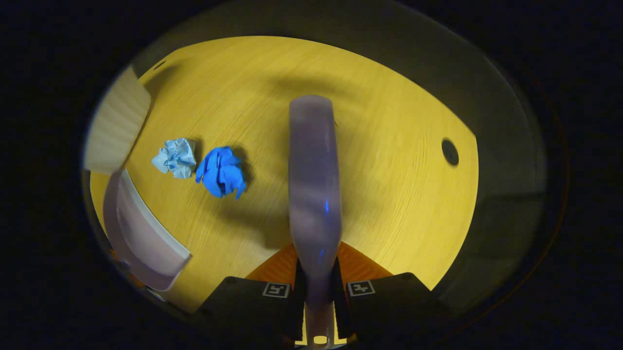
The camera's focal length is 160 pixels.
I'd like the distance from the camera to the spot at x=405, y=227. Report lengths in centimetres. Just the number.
16.0

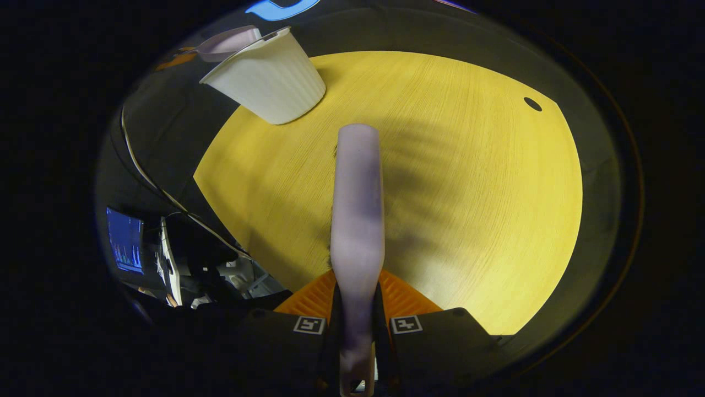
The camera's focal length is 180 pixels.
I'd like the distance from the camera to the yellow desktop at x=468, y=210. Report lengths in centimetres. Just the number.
16.2

